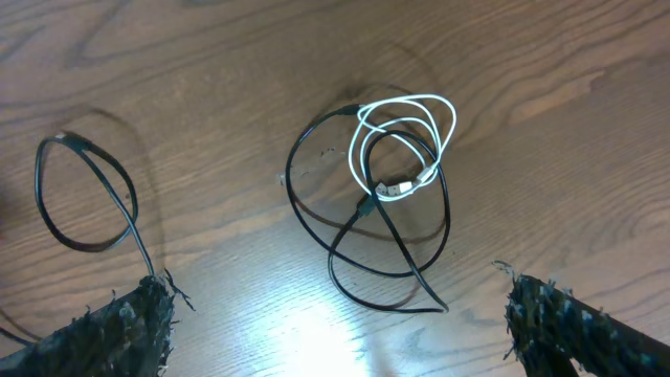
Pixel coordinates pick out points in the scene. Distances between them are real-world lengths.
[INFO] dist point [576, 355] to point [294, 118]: 333mm
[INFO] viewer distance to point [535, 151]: 384mm
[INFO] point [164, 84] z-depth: 363mm
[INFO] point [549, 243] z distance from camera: 394mm
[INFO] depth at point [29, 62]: 356mm
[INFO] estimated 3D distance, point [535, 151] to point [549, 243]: 109mm
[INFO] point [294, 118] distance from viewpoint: 371mm
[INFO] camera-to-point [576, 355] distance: 70mm
